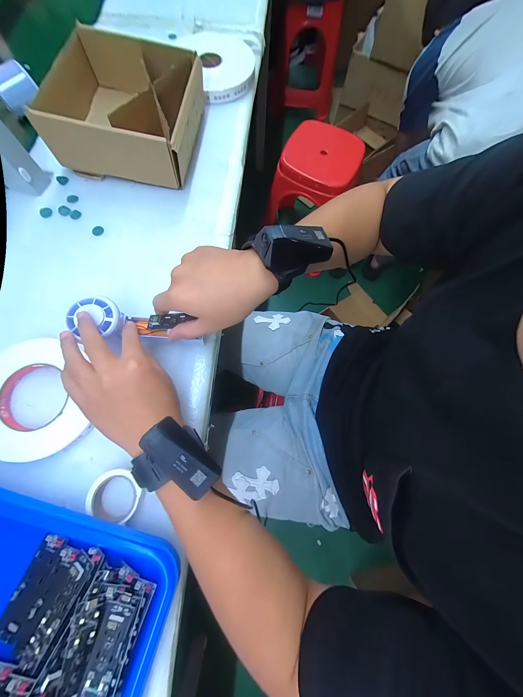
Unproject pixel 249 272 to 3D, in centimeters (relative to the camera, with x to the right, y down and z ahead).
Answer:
(-1.2, -7.5, 24.4)

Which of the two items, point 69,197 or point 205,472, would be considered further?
point 69,197

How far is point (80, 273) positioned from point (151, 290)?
0.10 meters

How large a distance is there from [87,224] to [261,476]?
1.588ft

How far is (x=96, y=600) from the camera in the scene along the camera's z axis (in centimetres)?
22.2

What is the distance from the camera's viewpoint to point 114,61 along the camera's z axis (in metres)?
0.40

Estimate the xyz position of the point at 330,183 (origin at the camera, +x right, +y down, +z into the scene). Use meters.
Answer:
(0.234, -0.560, 0.841)

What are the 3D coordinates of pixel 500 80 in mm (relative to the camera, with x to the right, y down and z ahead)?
(480, -539, 499)

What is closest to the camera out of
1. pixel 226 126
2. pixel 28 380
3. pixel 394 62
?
pixel 28 380

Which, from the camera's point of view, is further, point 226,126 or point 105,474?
point 226,126

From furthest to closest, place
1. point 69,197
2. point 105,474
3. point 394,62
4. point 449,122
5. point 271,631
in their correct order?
1. point 394,62
2. point 449,122
3. point 69,197
4. point 105,474
5. point 271,631

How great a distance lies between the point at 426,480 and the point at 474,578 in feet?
0.19

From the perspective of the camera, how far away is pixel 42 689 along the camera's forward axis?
0.20 meters

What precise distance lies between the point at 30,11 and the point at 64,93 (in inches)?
57.09

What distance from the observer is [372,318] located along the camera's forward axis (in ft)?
3.95

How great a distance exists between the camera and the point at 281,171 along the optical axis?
2.758ft

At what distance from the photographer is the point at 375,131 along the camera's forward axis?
1296 millimetres

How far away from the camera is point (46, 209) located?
376mm

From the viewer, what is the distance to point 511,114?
0.49 metres

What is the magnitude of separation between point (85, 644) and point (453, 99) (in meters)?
1.17

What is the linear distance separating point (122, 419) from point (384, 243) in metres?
0.37

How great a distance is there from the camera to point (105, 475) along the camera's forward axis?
10.77 inches

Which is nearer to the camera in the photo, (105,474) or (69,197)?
(105,474)
